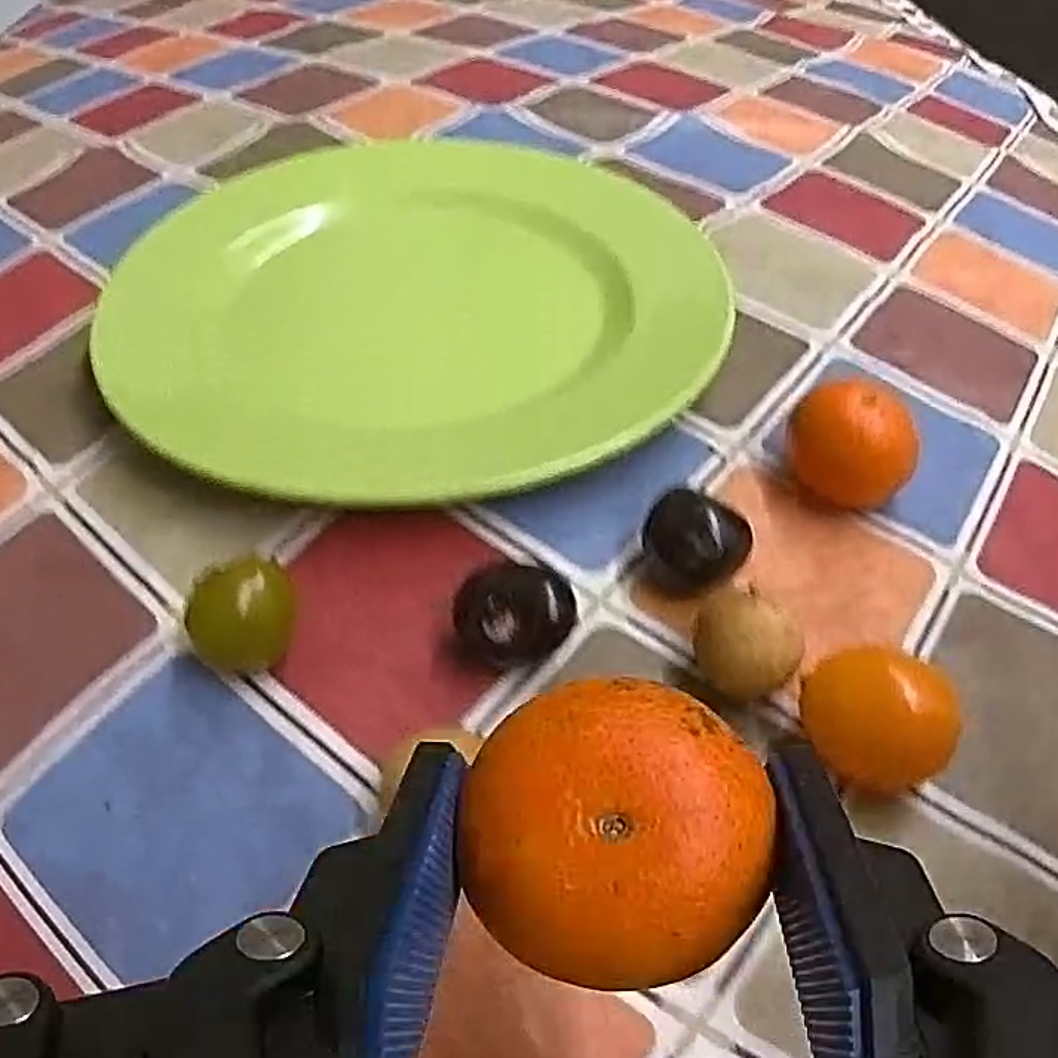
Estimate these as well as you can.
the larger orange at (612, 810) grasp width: 4 centimeters.
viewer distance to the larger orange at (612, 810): 10 centimeters.
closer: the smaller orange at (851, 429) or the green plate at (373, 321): The smaller orange.
